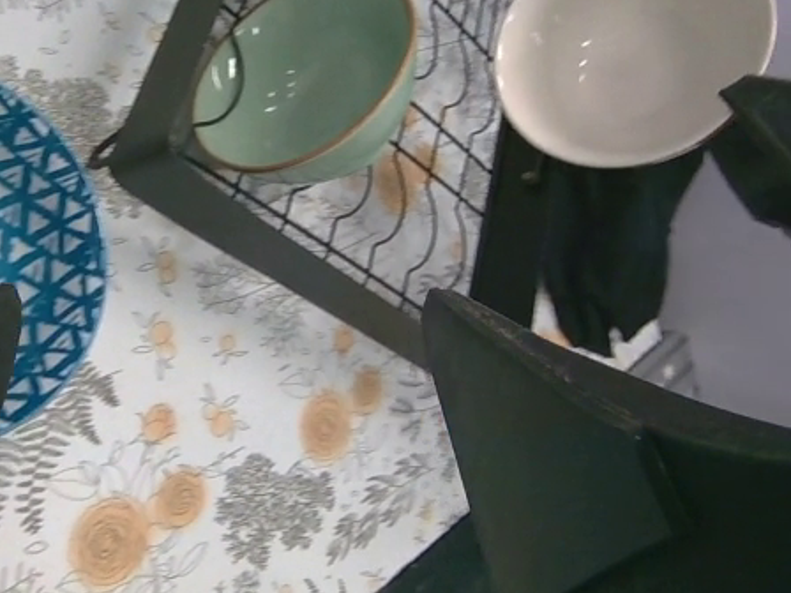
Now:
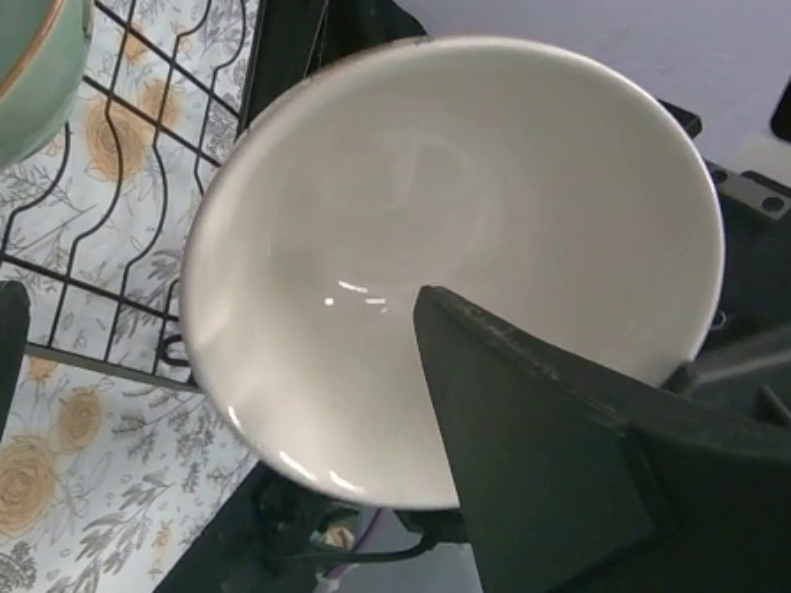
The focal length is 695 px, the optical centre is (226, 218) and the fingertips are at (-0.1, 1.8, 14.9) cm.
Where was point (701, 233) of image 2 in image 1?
out of view
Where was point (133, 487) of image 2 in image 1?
[403, 460]
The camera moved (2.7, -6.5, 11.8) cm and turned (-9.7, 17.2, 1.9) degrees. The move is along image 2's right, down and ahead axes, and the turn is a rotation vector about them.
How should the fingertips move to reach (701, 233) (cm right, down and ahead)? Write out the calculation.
In image 1: out of view, so can't triangulate
Depth by eye ≈ 14.6 cm
Right of the camera = (x − centre x) × depth ÷ focal length = (701 − 226) × 14.6 ÷ 695 = 10.0 cm
Down from the camera = (y − centre y) × depth ÷ focal length = (233 − 218) × 14.6 ÷ 695 = 0.3 cm
Offset = (right, down, depth) − fingertips = (10.0, 0.3, 14.6) − (-0.1, 1.8, 14.9) = (10.1, -1.5, -0.3) cm
Between the fingers? no
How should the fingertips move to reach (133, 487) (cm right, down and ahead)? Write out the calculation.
In image 1: (403, 460)
Lens distortion: small
With the camera's turn undone = (403, 460) rotated by (9.7, -17.2, -1.9) degrees = (193, 326)
Disparity in y = 326 − 487 = -161 px
Pixels from centre = 326 − 218 = 108 px
Depth = (focal length × move down − pixels from centre × move ahead) ÷ disparity = (695 × (-6.5) − 108 × 11.8) ÷ (-161) = (-4517.5 − 1274.4) ÷ (-161) = -5791.9 ÷ (-161) = 36.0 cm
Right of the camera ≈ -4.8 cm
Down from the camera ≈ 14.1 cm
Offset = (right, down, depth) − fingertips = (-4.8, 14.1, 36.0) − (-0.1, 1.8, 14.9) = (-4.7, 12.3, 21.1) cm
Between the fingers? no
